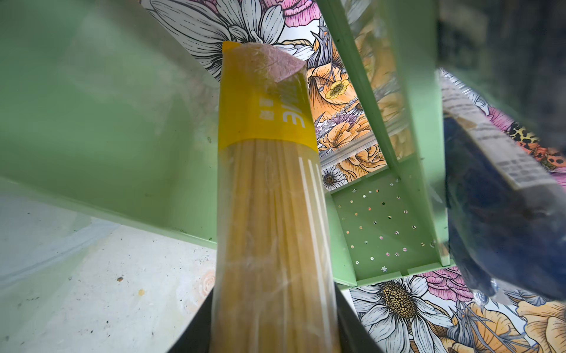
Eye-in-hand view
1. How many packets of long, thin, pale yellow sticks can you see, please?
There is one packet of long, thin, pale yellow sticks.
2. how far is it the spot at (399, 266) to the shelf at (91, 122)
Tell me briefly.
Around 45.1 cm, point to point.
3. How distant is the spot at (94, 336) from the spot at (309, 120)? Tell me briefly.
approx 24.0 cm
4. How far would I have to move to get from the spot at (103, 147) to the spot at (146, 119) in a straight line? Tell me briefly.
approx 3.9 cm
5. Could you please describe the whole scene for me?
A clear packet of long, thin, pale yellow sticks that look like spaghetti, with a yellow band near its top, is held up close to the camera. Around it are green shelf-like surfaces, one of them dotted with small holes, and a dark blue package is on the right. Behind them is a bold floral pattern in orange, pink, white and black.
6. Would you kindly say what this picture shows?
The picture shows a close view of a clear and yellow packet of what looks like spaghetti, in front of green shelving and a colourful floral background.
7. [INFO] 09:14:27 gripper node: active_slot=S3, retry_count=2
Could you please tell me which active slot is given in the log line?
The active slot given in the log line is S3.
